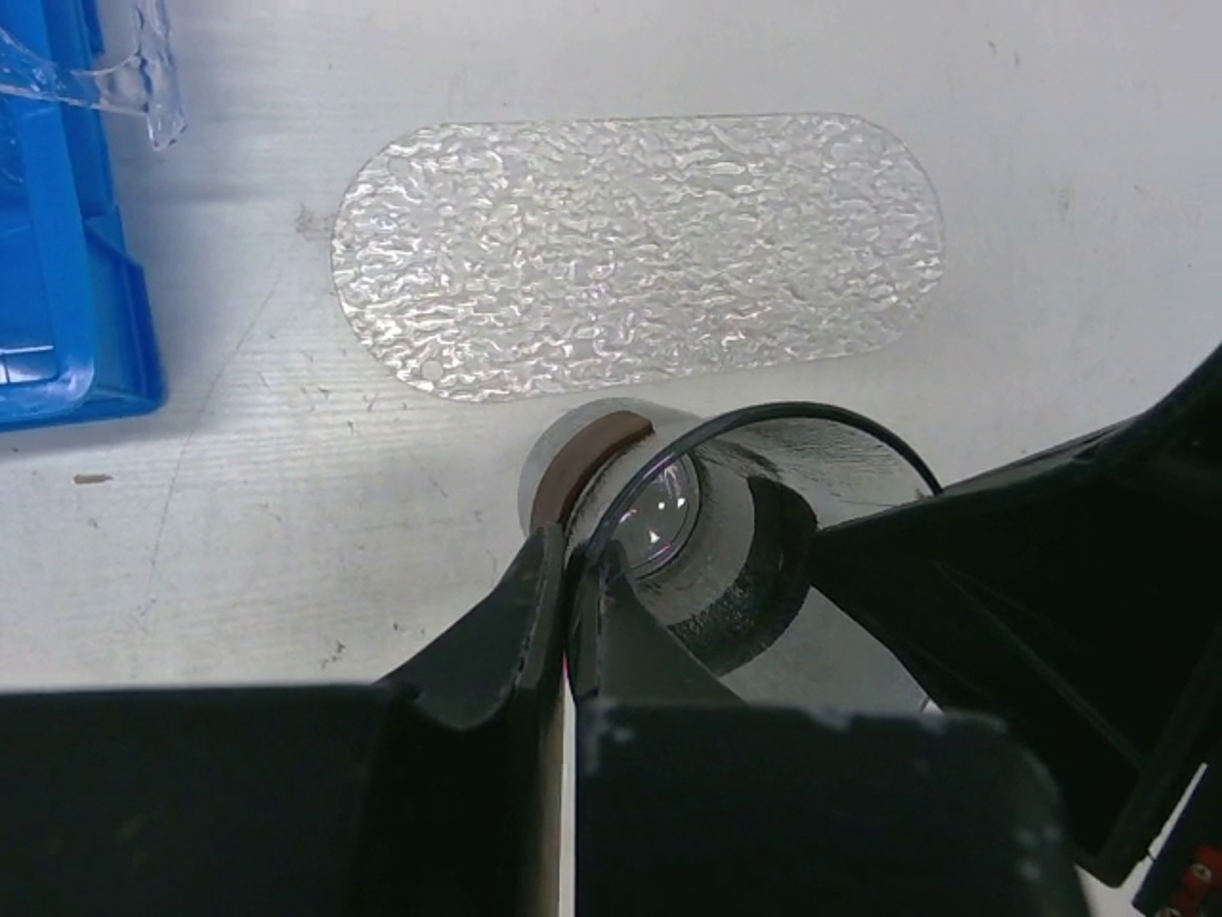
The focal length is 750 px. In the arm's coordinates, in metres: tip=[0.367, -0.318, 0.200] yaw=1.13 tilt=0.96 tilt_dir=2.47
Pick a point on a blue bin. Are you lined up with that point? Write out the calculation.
Blue bin: at (79, 342)
Spot straight below the gripper: (471, 519)
Gap right in the image: about -0.120 m
Gap up in the image: about 0.053 m
Image right, in the arm's axes = (cos(yaw), sin(yaw)) = (cos(1.13), sin(1.13)) = (0.427, 0.904)
Image up, in the arm's axes = (-sin(yaw), cos(yaw)) = (-0.904, 0.427)
Move = gap right * image right + gap up * image up = -0.120 * (0.427, 0.904) + 0.053 * (-0.904, 0.427) = (-0.099, -0.086) m
Goal = tip + move = (0.367, -0.318) + (-0.099, -0.086) = (0.268, -0.404) m
Length of the move = sqrt((-0.099)^2 + (-0.086)^2) = 0.131 m
Lined up (within 0.02 m)? 0.131 >= 0.02, so no
